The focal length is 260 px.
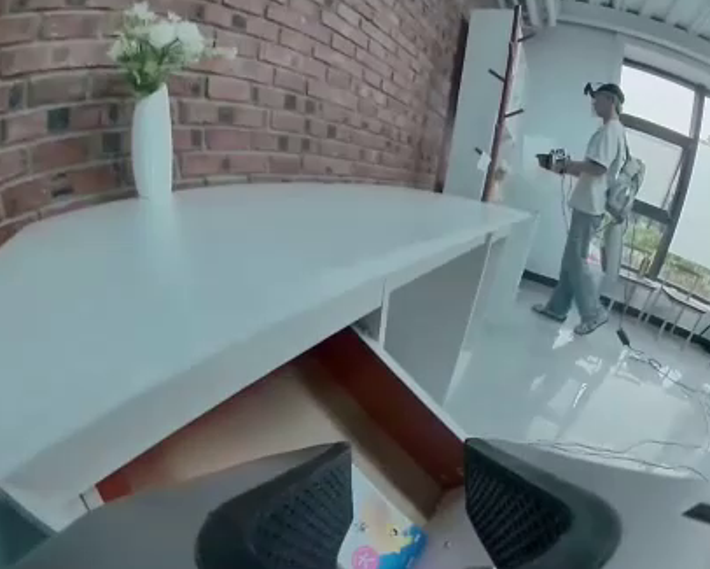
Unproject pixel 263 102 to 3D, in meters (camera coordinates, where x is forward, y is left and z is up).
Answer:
(0.621, 0.246, 0.462)

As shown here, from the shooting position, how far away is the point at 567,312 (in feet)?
5.224

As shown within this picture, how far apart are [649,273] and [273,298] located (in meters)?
3.283

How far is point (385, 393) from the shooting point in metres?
0.293

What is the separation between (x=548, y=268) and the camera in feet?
7.208

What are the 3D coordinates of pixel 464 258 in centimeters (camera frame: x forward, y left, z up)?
(69.1, -29.9, 7.8)

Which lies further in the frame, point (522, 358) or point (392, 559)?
point (522, 358)

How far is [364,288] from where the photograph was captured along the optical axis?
24.5cm

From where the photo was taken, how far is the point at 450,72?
4.140 ft

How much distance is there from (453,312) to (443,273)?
127 millimetres

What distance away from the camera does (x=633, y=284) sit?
163.7 centimetres

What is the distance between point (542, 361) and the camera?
3.952 feet

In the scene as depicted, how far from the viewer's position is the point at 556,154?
1231 mm

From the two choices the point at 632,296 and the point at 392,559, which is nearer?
the point at 392,559

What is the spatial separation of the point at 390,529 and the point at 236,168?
0.764m

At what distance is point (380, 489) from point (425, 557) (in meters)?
0.093

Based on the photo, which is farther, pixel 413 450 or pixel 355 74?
pixel 355 74

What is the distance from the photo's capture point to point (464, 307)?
0.737m

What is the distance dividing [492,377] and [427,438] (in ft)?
3.446

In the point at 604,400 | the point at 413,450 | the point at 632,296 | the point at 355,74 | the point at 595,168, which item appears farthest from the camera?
the point at 632,296

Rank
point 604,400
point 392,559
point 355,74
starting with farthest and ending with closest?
point 604,400 > point 355,74 > point 392,559

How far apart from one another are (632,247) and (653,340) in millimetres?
946

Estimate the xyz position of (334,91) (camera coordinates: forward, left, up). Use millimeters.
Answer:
(773, 84, 612)
